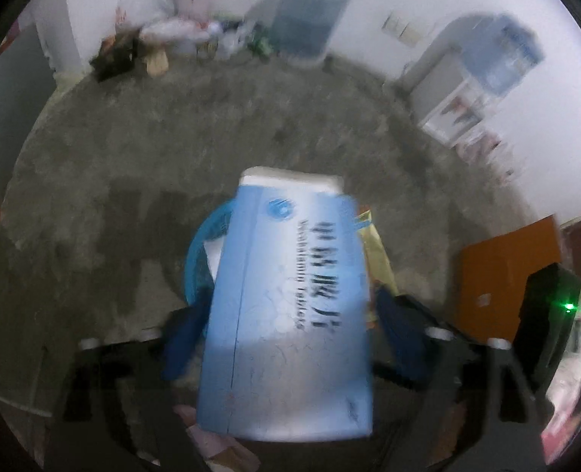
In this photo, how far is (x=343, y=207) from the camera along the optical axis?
12.3cm

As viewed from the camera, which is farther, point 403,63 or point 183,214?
point 403,63

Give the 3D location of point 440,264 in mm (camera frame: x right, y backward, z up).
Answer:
(514, -673, -103)

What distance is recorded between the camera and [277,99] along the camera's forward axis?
0.665 m

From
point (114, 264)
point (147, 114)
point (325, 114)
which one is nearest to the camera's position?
point (114, 264)

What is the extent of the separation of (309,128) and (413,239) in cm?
47.7

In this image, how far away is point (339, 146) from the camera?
673 mm

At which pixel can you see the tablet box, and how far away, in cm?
[293,308], 9.2 cm

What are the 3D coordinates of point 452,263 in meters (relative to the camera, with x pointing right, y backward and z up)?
(0.588, -0.694, -0.105)

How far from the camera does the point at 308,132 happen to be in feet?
2.155

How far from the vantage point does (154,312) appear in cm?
42.3

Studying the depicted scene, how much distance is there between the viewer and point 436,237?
69.8cm

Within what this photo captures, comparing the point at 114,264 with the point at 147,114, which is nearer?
the point at 114,264

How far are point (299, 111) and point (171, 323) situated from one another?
0.738 m

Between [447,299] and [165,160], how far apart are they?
0.964m

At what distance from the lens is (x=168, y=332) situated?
7.5 centimetres

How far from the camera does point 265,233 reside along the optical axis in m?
0.112

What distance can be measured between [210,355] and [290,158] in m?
0.593
